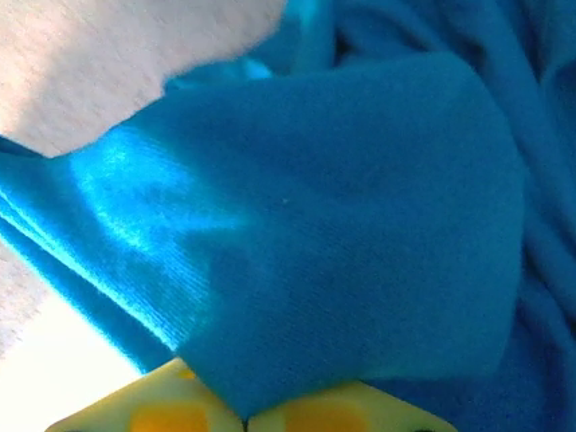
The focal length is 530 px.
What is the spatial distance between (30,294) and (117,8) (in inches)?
8.51

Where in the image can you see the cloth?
[345,230]

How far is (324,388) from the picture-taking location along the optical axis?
7.6 centimetres

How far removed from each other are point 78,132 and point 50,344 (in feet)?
0.494

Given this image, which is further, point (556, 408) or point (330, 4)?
point (330, 4)

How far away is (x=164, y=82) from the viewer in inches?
13.04

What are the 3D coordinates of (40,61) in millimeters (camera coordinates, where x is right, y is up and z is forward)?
(-193, 121, 386)

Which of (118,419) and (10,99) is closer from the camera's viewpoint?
(118,419)

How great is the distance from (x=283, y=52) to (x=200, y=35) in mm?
82

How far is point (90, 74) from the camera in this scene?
1.187 feet

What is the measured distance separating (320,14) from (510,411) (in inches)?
7.46

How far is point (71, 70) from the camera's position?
371 mm

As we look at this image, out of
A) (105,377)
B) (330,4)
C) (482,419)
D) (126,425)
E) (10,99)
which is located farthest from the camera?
(10,99)

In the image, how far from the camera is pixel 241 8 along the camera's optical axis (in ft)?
1.027

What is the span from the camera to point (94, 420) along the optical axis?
0.215 feet

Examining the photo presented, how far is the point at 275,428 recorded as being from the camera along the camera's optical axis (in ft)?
0.218

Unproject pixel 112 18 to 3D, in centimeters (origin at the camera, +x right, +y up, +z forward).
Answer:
(-12.6, 14.2, 35.8)

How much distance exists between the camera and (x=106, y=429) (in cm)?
6.4
